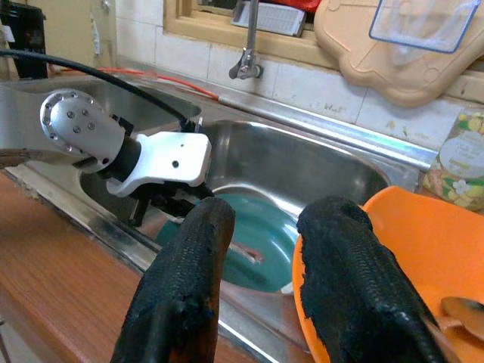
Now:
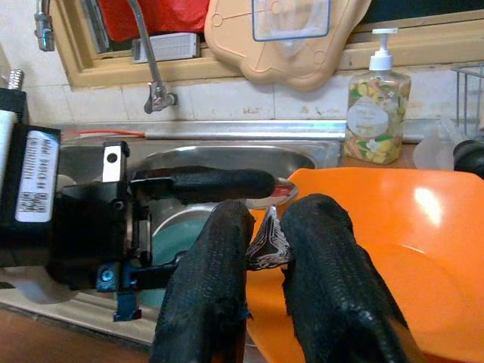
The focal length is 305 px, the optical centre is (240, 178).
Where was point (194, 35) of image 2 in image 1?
[302, 13]
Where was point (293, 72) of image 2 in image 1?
[395, 82]
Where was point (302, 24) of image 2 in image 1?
[428, 34]
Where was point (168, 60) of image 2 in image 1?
[267, 31]
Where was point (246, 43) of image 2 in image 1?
[357, 37]
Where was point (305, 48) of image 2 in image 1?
[420, 60]
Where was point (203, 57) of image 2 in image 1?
[304, 39]
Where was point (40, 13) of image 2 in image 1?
out of view
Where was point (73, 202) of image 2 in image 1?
moved
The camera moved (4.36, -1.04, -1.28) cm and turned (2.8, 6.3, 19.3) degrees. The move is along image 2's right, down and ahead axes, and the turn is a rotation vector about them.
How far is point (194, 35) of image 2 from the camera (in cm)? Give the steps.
In image 1: (302, 13)
Lens distortion: small
Corrected for the turn = (302, 13) rotated by (-2.8, -6.3, -19.3) degrees = (214, 27)
Parallax in x = 214 - 194 = 20 px
Pixels from centre = 214 - 240 = -26 px
Depth = (focal length * move right - pixels from centre * move ahead) / parallax = (305 * 4.36 - (-26) * (-1.28)) / 20 = (1329.8 - 33.28) / 20 = 1296.52 / 20 = 64.8 cm
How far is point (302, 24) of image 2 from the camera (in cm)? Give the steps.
In image 1: (428, 34)
Lens distortion: small
Corrected for the turn = (428, 34) rotated by (-2.8, -6.3, -19.3) degrees = (331, 14)
Parallax in x = 331 - 302 = 29 px
Pixels from centre = 331 - 240 = 91 px
Depth = (focal length * move right - pixels from centre * move ahead) / parallax = (305 * 4.36 - 91 * (-1.28)) / 29 = (1329.8 - (-116.48)) / 29 = 1446.28 / 29 = 49.9 cm
